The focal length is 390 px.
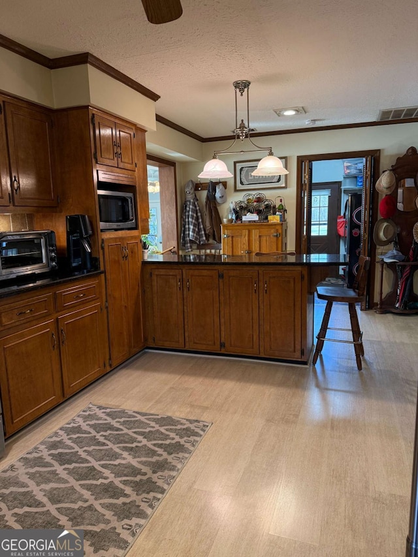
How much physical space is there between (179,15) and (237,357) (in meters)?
2.86

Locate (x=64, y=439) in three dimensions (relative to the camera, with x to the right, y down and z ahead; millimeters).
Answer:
(-886, 988, 2406)

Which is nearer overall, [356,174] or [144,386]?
[144,386]

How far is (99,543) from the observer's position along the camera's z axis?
1.63 m

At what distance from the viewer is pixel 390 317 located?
5.02 meters

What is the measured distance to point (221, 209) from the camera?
5996 mm

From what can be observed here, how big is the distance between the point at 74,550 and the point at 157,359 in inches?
85.8

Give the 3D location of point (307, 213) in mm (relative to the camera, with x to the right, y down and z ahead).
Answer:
(1425, -941, 5656)

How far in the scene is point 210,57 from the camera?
2.95 metres

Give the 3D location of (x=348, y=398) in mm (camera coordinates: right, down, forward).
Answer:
(1005, 866, 2830)

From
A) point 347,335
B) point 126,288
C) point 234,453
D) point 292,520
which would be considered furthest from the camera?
point 347,335

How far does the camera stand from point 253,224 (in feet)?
17.4

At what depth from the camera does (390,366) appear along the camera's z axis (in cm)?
340

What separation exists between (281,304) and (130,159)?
1874mm

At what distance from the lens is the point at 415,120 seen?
16.5ft

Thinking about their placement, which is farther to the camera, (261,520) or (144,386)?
(144,386)

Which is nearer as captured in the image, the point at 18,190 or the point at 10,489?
the point at 10,489

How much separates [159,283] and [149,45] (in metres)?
1.98

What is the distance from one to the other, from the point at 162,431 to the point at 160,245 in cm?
430

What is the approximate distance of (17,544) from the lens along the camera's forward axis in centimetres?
164

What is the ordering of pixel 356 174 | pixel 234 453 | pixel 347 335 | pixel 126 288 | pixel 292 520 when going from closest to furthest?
pixel 292 520 → pixel 234 453 → pixel 126 288 → pixel 347 335 → pixel 356 174

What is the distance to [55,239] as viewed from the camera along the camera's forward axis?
116 inches

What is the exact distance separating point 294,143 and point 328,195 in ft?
8.70
